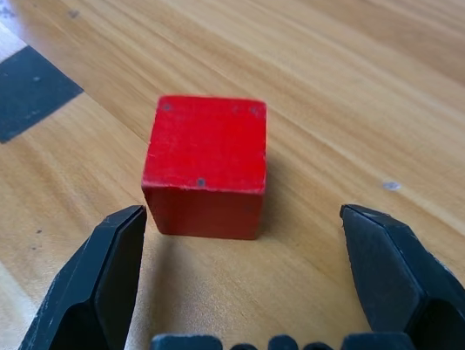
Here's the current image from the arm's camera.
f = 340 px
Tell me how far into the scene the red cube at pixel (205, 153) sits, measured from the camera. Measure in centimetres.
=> 11 centimetres
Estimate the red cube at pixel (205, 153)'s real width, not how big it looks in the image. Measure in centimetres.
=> 4 centimetres
